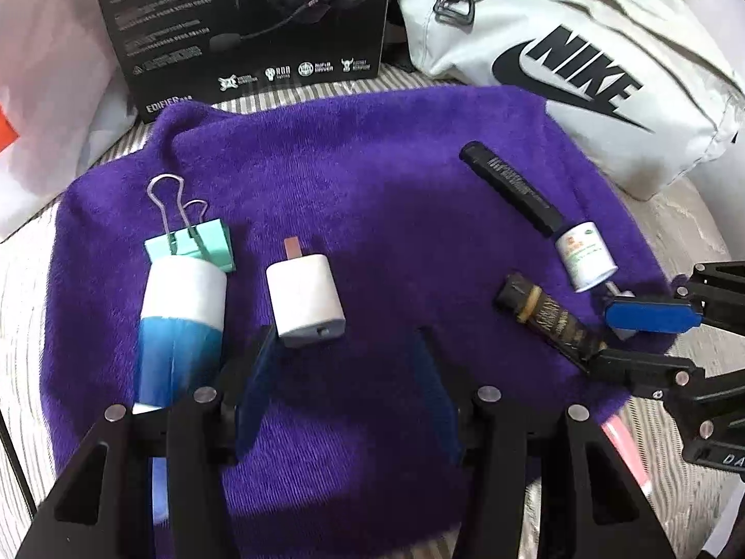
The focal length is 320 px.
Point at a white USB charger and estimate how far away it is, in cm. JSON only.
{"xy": [305, 300], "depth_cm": 11.7}
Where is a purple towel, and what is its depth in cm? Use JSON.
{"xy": [351, 184], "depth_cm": 17.8}
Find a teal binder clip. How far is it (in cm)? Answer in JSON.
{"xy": [194, 241], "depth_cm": 13.6}
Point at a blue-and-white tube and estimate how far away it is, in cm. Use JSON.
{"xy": [181, 323], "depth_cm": 10.3}
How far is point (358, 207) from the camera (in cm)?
17.1
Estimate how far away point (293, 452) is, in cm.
11.1
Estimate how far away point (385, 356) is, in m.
0.133
